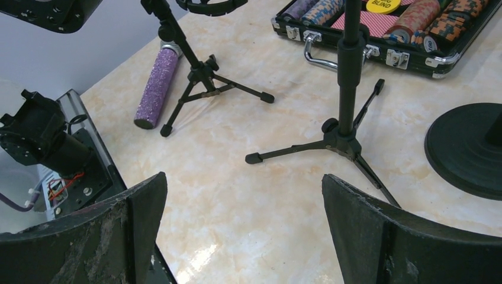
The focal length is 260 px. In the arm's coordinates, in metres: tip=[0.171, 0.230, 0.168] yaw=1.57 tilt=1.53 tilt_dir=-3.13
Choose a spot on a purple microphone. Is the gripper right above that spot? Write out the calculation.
Purple microphone: pixel (148, 110)
Going straight down, the gripper lands at: (295, 252)
Offset right in the image ~ -0.226 m
Offset up in the image ~ 0.246 m
Image right, in the arm's axes = (cos(yaw), sin(yaw)) = (cos(1.57), sin(1.57)) = (0.001, 1.000)
Image up, in the arm's axes = (-sin(yaw), cos(yaw)) = (-1.000, 0.001)
Move = offset right * image right + offset up * image up = -0.226 * (0.001, 1.000) + 0.246 * (-1.000, 0.001) = (-0.246, -0.226) m
Goal = tip + move = (0.171, 0.230) + (-0.246, -0.226) = (-0.075, 0.004) m
Length of the move = sqrt((-0.246)**2 + (-0.226)**2) = 0.334 m
Lined up (within 0.02 m)? 0.334 >= 0.02, so no
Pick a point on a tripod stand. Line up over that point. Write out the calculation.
Tripod stand: pixel (203, 69)
Going straight down, the gripper lands at: (295, 252)
Offset right in the image ~ -0.103 m
Offset up in the image ~ 0.262 m
Image right, in the arm's axes = (cos(yaw), sin(yaw)) = (cos(1.57), sin(1.57)) = (0.001, 1.000)
Image up, in the arm's axes = (-sin(yaw), cos(yaw)) = (-1.000, 0.001)
Move = offset right * image right + offset up * image up = -0.103 * (0.001, 1.000) + 0.262 * (-1.000, 0.001) = (-0.262, -0.103) m
Goal = tip + move = (0.171, 0.230) + (-0.262, -0.103) = (-0.091, 0.127) m
Length of the move = sqrt((-0.262)**2 + (-0.103)**2) = 0.282 m
Lined up before the move (within 0.02 m)? 0.282 >= 0.02, so no
